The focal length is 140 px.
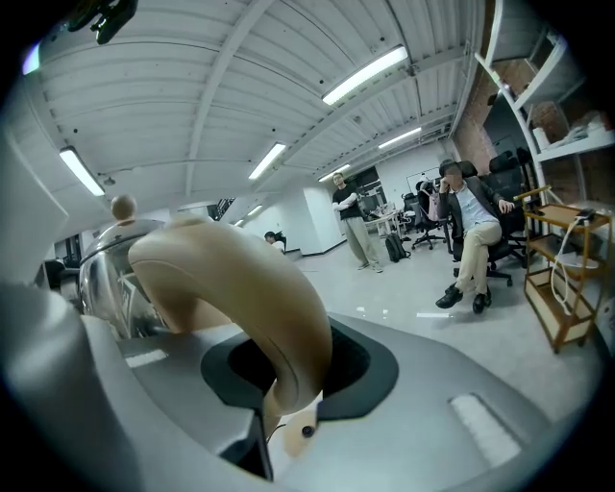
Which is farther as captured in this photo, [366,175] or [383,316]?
[366,175]

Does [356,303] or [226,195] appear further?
[226,195]

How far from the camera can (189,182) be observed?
2404mm

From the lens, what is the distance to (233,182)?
358.5 centimetres

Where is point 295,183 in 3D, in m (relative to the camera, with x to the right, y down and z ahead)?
(-0.325, -1.995, 4.668)

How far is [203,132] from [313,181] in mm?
3858

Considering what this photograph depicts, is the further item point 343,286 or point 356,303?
point 343,286

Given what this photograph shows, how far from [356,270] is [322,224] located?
2676 millimetres

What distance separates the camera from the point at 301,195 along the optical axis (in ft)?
15.310

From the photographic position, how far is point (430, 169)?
3220mm

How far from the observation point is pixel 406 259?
210.9cm

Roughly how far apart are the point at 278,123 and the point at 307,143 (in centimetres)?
76.6

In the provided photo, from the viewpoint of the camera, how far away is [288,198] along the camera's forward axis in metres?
5.023

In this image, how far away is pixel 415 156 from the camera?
336.1 cm

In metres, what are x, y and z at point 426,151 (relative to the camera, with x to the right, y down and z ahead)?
(3.530, -2.666, 3.102)

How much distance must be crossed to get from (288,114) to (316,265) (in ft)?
10.820

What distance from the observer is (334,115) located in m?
2.055
